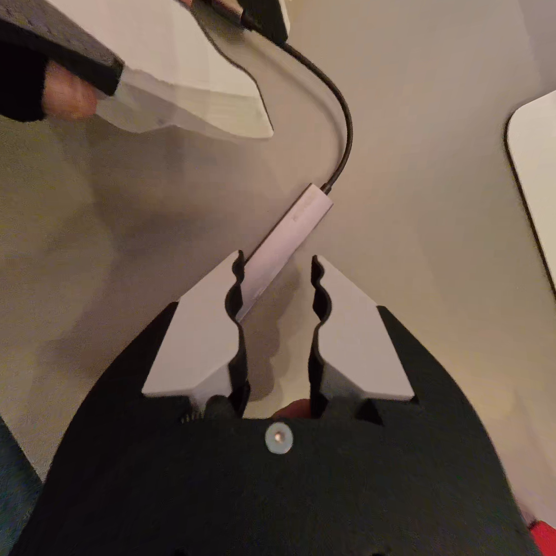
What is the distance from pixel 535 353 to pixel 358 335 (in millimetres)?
262

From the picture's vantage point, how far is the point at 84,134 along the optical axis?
0.435 feet

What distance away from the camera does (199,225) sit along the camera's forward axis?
149 mm

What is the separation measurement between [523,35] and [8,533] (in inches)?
21.87

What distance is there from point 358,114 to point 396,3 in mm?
94

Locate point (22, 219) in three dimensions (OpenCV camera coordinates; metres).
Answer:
(-0.138, -0.032, 0.126)

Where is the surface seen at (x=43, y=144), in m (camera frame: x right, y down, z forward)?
(-0.129, -0.073, 0.128)

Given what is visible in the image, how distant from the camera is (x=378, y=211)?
7.04 inches

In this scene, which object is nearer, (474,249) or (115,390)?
(115,390)

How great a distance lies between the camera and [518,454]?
21.6 cm

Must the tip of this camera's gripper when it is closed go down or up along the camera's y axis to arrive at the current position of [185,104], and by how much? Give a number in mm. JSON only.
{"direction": "up", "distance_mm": 37}

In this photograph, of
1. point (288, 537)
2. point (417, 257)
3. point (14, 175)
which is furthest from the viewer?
point (417, 257)

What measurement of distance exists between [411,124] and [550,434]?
318mm

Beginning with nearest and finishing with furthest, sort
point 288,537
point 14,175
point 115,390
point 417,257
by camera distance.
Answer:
1. point 288,537
2. point 115,390
3. point 14,175
4. point 417,257

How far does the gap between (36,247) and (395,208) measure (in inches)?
9.21

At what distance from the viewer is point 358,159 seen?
174mm

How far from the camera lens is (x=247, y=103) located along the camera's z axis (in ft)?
0.27

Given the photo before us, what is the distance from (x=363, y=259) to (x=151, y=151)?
0.16m

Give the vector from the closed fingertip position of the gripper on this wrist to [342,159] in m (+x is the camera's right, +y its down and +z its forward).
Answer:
(0.045, -0.069, 0.012)

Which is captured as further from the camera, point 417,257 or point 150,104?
point 417,257

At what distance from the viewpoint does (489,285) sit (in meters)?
0.21

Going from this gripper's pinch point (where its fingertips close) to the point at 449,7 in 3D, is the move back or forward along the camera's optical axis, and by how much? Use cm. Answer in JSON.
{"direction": "forward", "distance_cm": 3.7}

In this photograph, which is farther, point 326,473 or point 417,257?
point 417,257

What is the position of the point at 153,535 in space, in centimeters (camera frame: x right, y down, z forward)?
(-2.0, 4.2, 3.8)

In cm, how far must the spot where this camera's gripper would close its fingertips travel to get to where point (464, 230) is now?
16.7

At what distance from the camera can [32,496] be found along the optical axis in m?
0.16

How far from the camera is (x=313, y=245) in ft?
0.55
